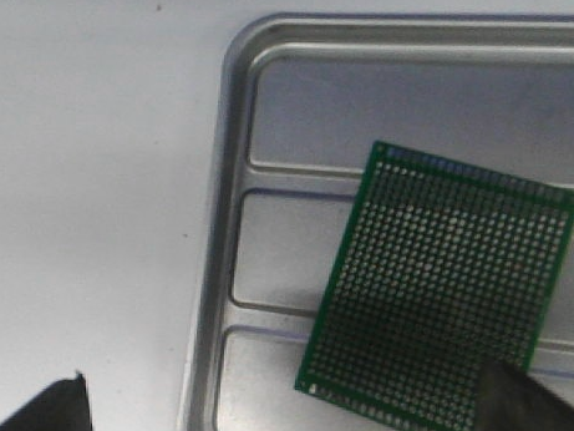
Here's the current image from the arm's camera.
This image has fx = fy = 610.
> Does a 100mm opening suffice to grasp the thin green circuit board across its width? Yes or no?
Yes.
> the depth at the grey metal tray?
Approximately 180mm.
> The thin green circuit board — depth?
Approximately 181mm.
